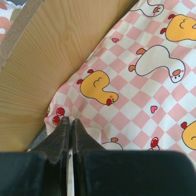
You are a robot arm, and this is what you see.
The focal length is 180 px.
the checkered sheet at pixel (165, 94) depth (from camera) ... 7.9 in
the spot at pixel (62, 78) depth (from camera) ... 8.4 in
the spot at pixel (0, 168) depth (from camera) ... 1.2 in
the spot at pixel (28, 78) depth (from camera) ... 5.5 in
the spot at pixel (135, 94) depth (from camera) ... 7.8 in
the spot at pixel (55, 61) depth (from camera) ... 6.6 in
